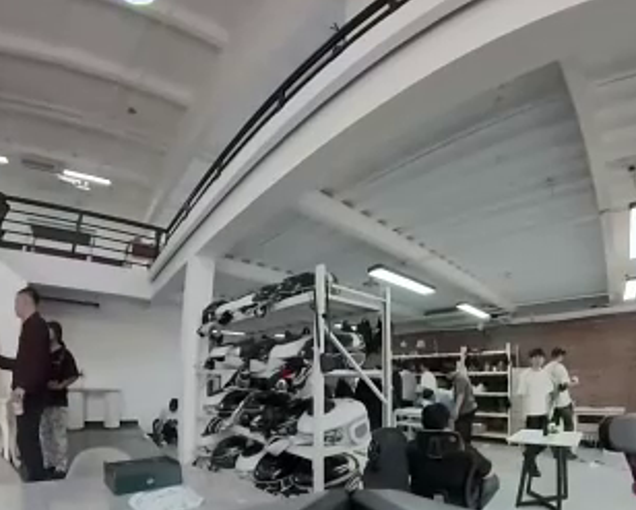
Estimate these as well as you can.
how about the surface at [312, 176], is it farther than 4 m from the camera
no

Is the surface at [65, 261] nearer to the camera than the spot @ [168, 500], or the other way round?
spot @ [168, 500]

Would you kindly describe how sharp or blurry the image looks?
Somewhat soft and blurry

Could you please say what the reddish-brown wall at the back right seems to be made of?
Brick

From the camera, how far is the surface at [544, 178], in m? Number only.
2.20

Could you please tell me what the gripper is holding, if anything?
Nothing that can be seen

Between the surface at [265, 376] and the spot @ [168, 500], how far is it, in m? Number only.
1.18

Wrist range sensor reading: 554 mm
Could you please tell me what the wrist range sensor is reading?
554 mm

